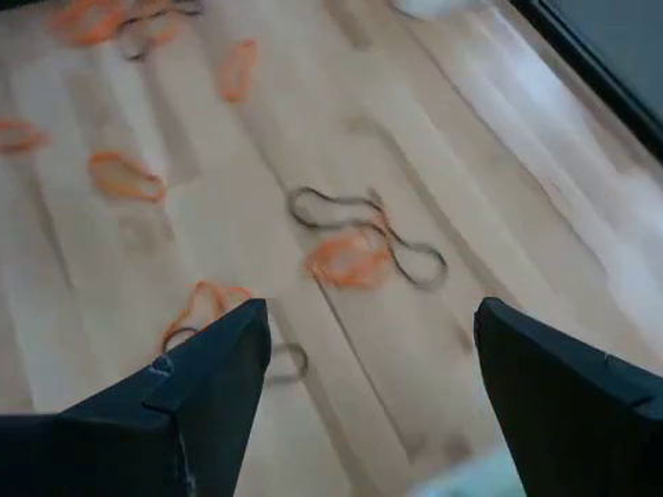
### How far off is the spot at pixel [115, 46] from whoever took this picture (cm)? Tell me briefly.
Maybe 46.2 centimeters.

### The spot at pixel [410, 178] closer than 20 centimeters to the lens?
no

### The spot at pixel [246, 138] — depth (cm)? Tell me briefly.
Depth: 42.3 centimeters.

